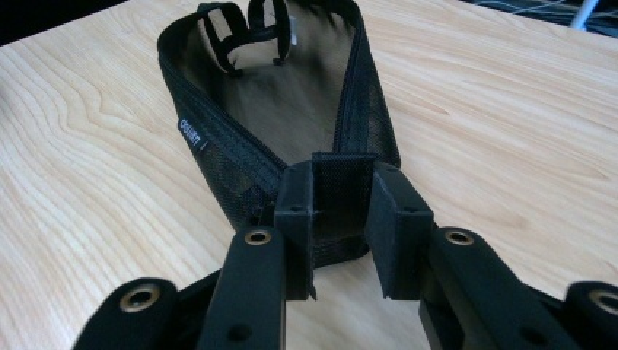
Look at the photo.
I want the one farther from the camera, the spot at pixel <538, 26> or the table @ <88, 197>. spot at pixel <538, 26>
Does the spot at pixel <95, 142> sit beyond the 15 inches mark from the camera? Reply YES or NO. NO.
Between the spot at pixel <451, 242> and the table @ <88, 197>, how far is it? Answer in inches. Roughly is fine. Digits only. 8
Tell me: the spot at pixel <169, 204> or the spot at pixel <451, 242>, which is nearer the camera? spot at pixel <451, 242>
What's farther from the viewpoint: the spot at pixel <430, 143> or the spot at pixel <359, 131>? spot at pixel <430, 143>
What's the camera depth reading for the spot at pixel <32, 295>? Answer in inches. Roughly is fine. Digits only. 6
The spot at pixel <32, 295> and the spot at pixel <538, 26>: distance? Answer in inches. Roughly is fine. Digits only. 17
